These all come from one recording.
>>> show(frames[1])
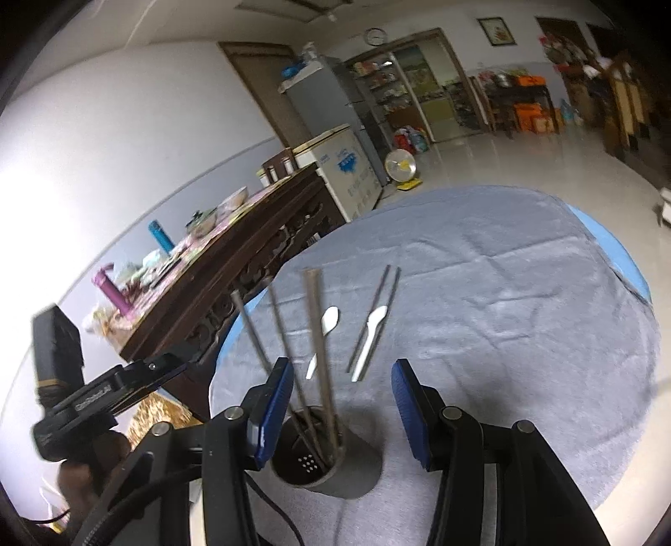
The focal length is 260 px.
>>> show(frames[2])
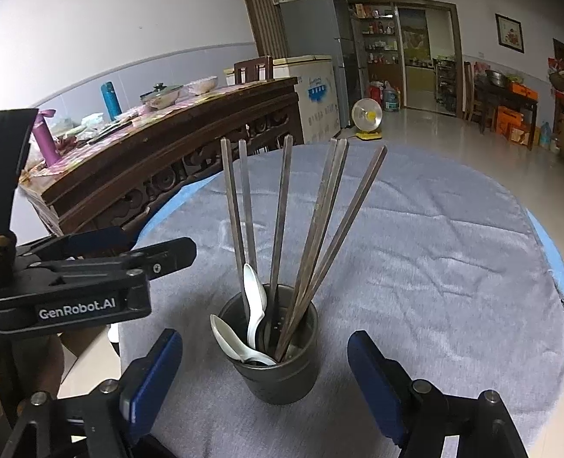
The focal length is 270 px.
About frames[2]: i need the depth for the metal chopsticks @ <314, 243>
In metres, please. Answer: 0.19 meters
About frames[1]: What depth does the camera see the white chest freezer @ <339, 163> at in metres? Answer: 1.90 meters
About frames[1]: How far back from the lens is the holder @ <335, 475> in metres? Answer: 0.16 meters
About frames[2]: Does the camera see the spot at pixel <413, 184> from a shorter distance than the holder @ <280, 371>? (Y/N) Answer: N
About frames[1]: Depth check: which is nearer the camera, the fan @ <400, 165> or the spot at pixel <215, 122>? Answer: The spot at pixel <215, 122>
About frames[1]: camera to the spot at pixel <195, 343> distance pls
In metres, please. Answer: 0.53 meters
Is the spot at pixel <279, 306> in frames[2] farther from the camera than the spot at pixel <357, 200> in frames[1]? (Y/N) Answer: N
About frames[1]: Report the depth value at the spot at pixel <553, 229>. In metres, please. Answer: 0.34 meters
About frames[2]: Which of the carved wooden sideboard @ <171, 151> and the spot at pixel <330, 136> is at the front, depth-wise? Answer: The carved wooden sideboard @ <171, 151>
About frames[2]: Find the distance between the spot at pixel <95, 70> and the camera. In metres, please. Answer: 0.99 meters
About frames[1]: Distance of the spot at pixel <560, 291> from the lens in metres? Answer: 0.26 meters
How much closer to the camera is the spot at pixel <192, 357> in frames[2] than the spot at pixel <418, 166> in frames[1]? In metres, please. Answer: 2.69 meters
